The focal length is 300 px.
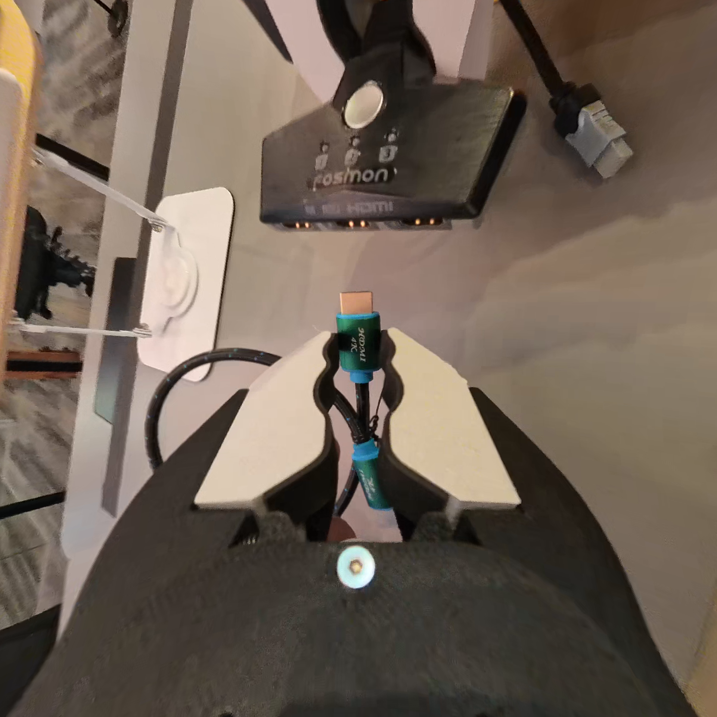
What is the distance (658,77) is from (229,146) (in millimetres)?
374

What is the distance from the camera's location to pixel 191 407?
36.2cm

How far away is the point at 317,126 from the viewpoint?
11.1 cm

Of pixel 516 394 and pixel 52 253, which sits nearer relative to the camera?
pixel 516 394

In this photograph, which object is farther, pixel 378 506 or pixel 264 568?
pixel 378 506

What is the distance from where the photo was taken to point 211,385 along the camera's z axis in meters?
0.345

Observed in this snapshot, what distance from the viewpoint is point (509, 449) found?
7.3 centimetres

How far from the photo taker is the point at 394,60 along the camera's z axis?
0.323 ft

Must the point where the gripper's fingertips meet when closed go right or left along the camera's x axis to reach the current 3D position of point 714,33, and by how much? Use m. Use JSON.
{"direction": "right", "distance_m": 0.181}

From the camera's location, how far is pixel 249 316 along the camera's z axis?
0.318 meters

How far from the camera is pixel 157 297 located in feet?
1.300

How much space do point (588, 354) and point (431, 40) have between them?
16.6cm

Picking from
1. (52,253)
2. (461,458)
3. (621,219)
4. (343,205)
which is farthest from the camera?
(52,253)

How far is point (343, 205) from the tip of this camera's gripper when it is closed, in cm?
5.8

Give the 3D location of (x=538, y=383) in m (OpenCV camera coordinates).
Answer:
(0.111, 0.015, 0.185)

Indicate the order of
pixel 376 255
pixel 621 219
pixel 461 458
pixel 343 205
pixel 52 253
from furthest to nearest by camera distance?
pixel 52 253, pixel 376 255, pixel 621 219, pixel 343 205, pixel 461 458

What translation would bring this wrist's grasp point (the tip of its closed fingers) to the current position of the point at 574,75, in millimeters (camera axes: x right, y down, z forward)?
(131, -161, 39)

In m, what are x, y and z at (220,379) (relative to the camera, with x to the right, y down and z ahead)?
(-0.154, 0.024, 0.337)

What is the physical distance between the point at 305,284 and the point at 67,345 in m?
3.010

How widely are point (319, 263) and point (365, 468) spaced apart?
19.7 centimetres

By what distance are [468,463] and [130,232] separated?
0.581 meters

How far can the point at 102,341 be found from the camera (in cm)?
48.9

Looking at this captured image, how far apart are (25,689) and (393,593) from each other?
1.317m

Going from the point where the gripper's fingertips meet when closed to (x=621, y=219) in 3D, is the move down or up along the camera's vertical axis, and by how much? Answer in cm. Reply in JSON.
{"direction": "up", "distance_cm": 6.8}

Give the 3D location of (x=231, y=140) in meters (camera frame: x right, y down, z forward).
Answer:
(-0.146, -0.249, 0.345)

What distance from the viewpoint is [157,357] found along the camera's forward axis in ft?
1.305

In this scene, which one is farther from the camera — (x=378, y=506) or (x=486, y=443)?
(x=378, y=506)
